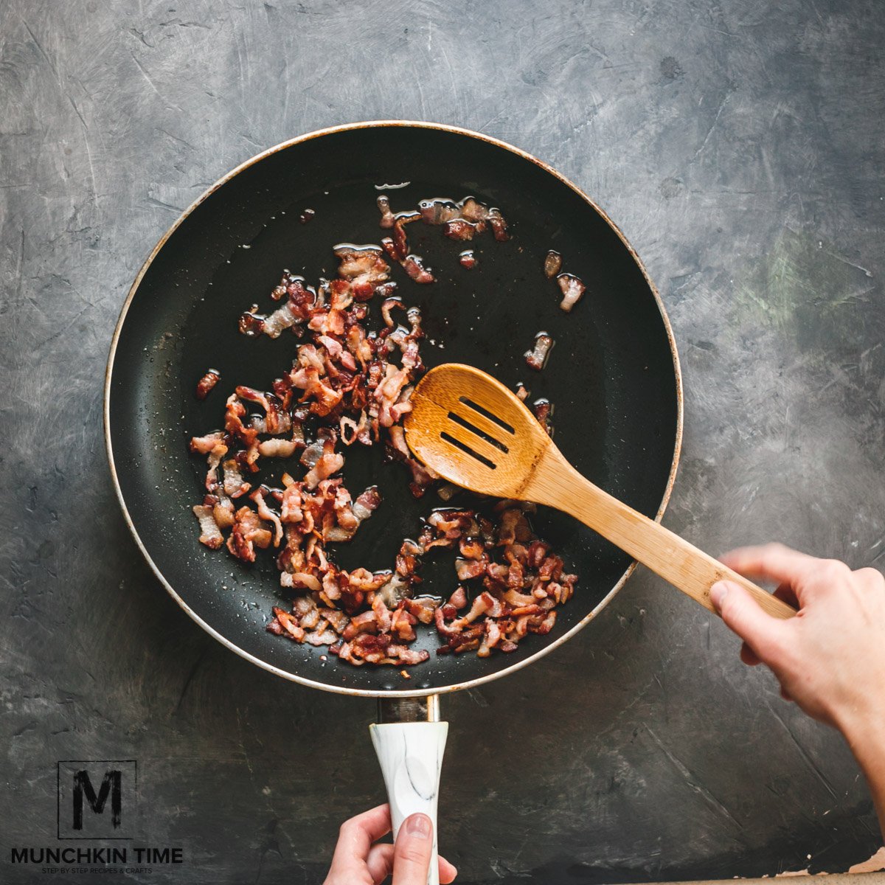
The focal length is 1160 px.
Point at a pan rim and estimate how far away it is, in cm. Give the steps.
Location: (120, 327)
Edge pixels: (377, 695), (394, 119)
Size in the image = sqrt((394 - 377)^2 + (695 - 119)^2) = 576 px
Physical size: about 27.5 cm
Depth = focal length * physical size / size in the image = 1160 * 27.5 / 576 = 55.4 cm
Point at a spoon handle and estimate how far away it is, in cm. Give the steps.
Location: (640, 534)
Edge pixels: (534, 473), (791, 616)
Size in the image = sqrt((791 - 534)^2 + (616 - 473)^2) = 294 px
Physical size: about 13.7 cm
Depth = focal length * physical size / size in the image = 1160 * 13.7 / 294 = 54.1 cm
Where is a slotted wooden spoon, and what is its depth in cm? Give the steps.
Location: (541, 474)
Edge pixels: (411, 394), (791, 615)
Size in the image = sqrt((791 - 411)^2 + (615 - 394)^2) = 440 px
Physical size: about 21.4 cm
Depth = focal length * physical size / size in the image = 1160 * 21.4 / 440 = 56.4 cm
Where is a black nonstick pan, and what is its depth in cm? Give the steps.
Location: (460, 324)
Edge pixels: (110, 435), (662, 308)
Size in the image = sqrt((662 - 110)^2 + (435 - 308)^2) = 566 px
Physical size: about 28.8 cm
Depth = focal length * physical size / size in the image = 1160 * 28.8 / 566 = 59.0 cm
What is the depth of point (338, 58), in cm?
60.5
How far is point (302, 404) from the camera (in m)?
0.583
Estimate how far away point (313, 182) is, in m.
0.589
